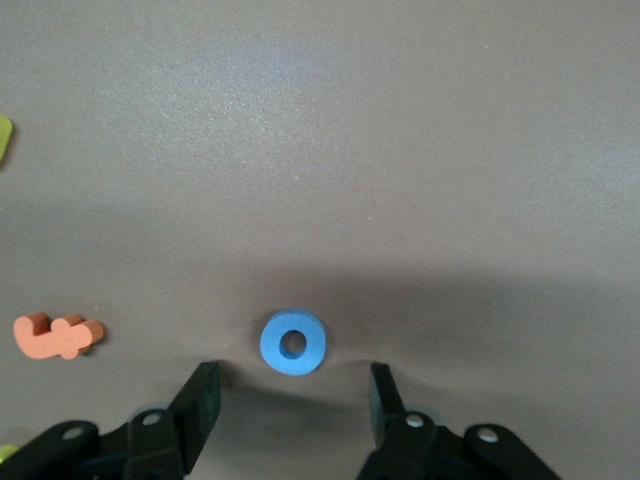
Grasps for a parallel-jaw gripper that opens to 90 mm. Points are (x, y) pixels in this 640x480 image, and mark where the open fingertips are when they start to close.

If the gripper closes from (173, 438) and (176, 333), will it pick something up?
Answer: No

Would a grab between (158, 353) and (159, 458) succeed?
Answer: No

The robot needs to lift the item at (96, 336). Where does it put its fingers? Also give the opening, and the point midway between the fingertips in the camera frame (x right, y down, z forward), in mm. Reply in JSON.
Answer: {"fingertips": [[63, 287], [66, 378]], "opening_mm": 38, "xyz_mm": [-106, 38, 157]}

